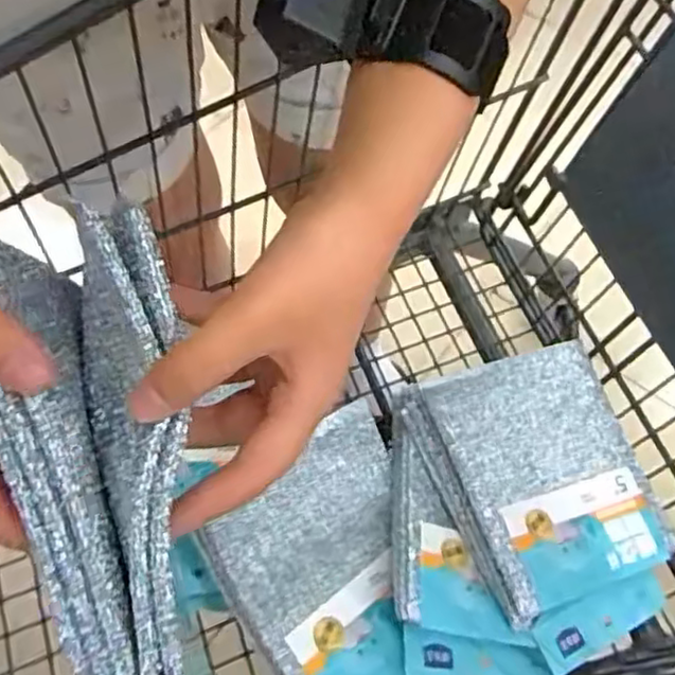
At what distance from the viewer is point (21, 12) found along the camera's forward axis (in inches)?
16.02

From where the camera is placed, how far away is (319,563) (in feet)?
1.604

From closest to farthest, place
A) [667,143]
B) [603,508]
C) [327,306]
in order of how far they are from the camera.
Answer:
[327,306]
[667,143]
[603,508]

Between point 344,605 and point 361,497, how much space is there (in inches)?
2.79

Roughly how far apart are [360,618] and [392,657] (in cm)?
3.4

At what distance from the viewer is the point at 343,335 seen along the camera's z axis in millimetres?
263

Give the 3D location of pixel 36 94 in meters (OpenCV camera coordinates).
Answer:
(-0.191, -0.155, 0.457)

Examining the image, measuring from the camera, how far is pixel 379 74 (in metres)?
0.257

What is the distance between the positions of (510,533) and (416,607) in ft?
0.269

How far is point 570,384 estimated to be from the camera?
55.3 centimetres

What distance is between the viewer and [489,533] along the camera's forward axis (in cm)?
48.3

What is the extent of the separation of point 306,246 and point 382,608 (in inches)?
13.10

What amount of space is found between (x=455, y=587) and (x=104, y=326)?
31.5 centimetres

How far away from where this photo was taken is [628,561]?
501 mm

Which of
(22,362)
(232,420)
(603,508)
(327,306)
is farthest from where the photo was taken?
(603,508)

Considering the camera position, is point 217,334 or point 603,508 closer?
point 217,334

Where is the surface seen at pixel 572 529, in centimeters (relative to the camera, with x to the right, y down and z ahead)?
(16.9, 13.7, 50.4)

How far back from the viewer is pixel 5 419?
237mm

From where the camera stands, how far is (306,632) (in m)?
0.473

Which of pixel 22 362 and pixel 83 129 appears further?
pixel 83 129

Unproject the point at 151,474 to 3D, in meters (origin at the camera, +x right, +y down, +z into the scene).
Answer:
(-0.060, 0.044, 0.241)

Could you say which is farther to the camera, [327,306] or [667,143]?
[667,143]

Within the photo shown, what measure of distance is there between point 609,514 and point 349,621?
0.668 feet
